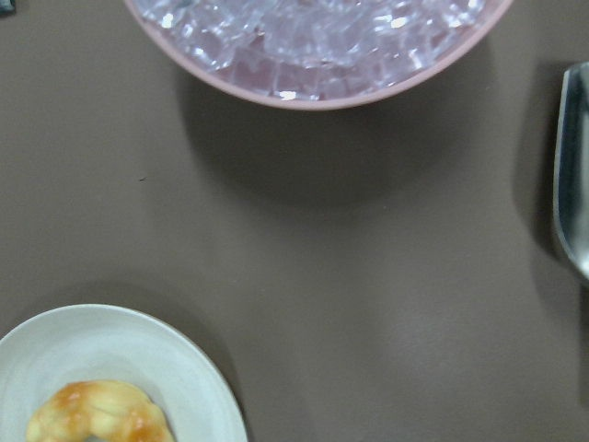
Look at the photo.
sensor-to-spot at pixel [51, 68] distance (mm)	300
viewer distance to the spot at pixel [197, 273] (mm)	296
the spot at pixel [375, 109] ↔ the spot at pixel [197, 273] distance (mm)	164
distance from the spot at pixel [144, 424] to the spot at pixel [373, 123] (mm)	248
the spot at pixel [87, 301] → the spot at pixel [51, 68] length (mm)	168
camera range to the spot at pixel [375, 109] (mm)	279
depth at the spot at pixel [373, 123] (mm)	279
